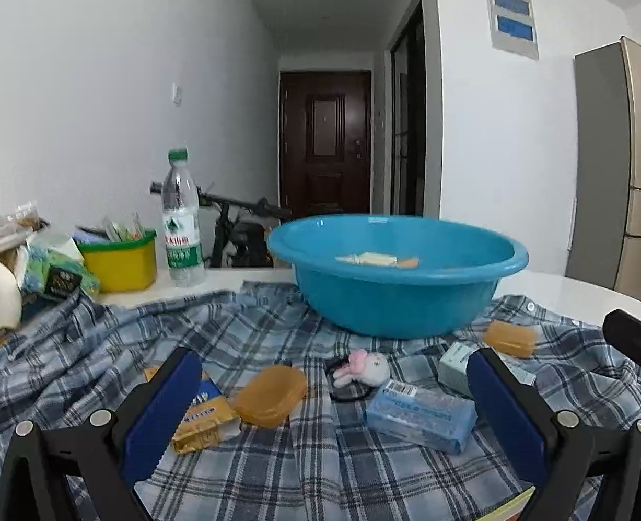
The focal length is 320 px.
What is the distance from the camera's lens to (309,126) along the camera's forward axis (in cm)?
400.7

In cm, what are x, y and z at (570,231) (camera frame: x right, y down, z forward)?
(156.7, -17.7, 156.1)

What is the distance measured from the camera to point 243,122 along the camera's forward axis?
2.392 meters

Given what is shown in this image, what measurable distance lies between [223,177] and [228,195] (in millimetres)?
161

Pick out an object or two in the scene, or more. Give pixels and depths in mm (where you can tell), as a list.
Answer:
- water bottle (182, 217)
- fridge (633, 160)
- plaid cloth (283, 478): 175 mm
- small plush rabbit (366, 367): 264 mm
- orange soap case (270, 395): 237 mm
- yellow tub (118, 262): 450 mm

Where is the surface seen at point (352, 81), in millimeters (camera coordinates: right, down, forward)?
(404, -2383, 3786)

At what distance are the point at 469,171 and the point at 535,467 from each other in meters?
1.716

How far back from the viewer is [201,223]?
1666 millimetres

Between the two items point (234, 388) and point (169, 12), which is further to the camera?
point (169, 12)

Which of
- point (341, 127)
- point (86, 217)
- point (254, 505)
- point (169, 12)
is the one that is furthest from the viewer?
point (341, 127)

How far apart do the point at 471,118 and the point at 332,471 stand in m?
1.721

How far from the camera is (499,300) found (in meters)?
0.404

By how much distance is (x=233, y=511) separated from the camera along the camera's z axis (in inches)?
5.74

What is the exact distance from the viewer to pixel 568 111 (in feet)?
4.395

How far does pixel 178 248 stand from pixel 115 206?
62.8 cm

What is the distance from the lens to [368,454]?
19.5 centimetres

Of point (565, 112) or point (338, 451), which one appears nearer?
point (338, 451)

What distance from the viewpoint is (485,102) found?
1.394 meters
